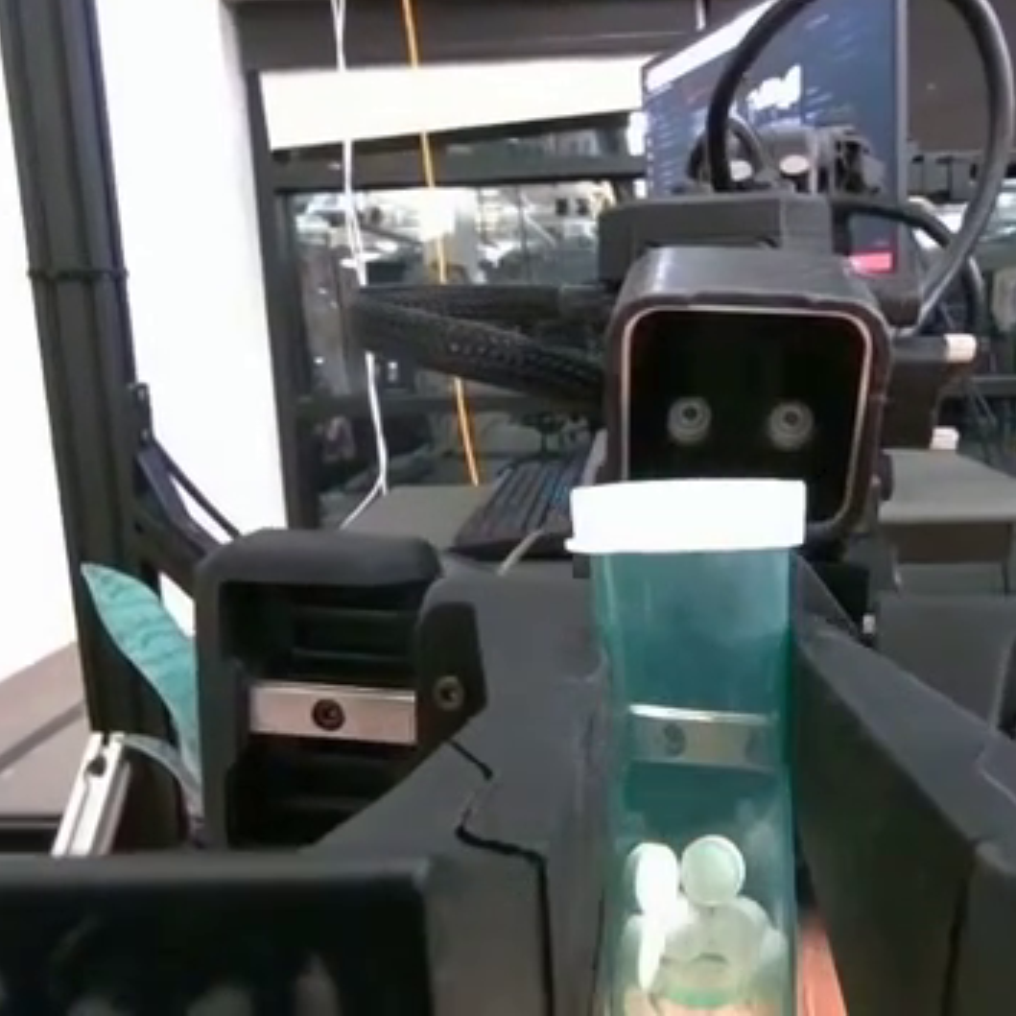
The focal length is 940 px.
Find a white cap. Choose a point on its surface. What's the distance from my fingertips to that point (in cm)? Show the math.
Where the fingertips would meet: at (704, 656), depth: about 10.9 cm
White cap: at (643, 513), depth: about 9.8 cm
Forward = object depth - fingertip depth = 9.8 - 10.9 = -1.1 cm
Right of the fingertips: about -0.7 cm
Down from the fingertips: about -1.7 cm
Total distance = sqrt(forward^2 + right^2 + down^2) = sqrt((-1.1)^2 + (-0.7)^2 + (-1.7)^2) = 2.1 cm
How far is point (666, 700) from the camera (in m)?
0.099
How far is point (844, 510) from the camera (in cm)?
17.4
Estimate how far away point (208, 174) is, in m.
3.227
